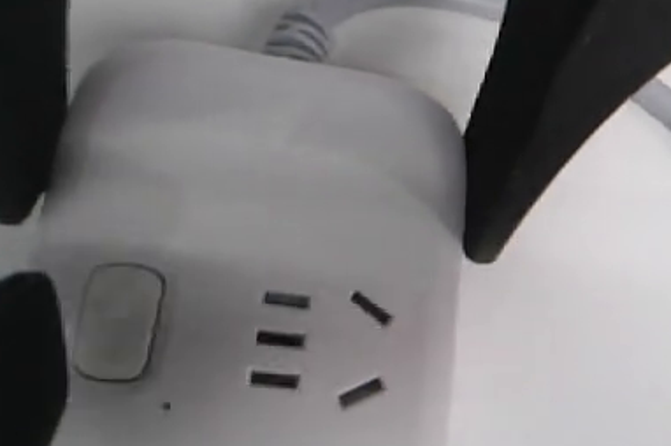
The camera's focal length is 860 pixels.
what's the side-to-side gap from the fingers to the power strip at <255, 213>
27 mm left
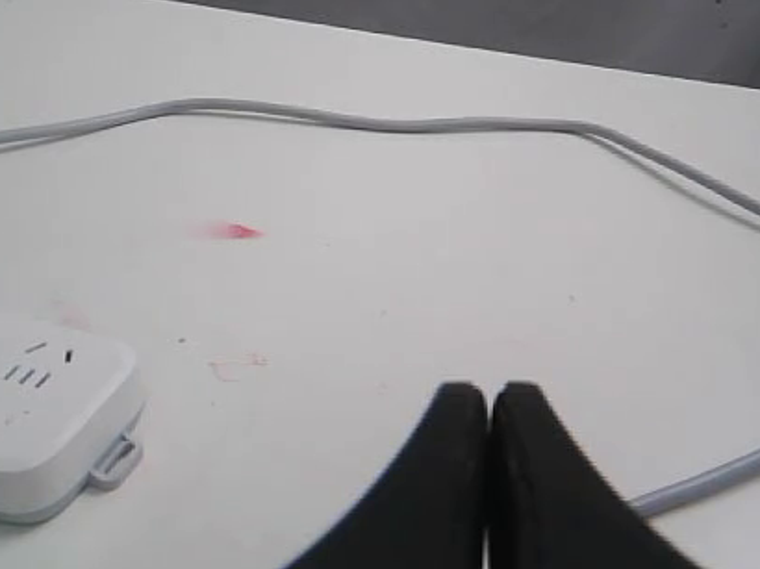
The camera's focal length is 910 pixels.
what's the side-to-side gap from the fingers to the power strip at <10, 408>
160 mm left
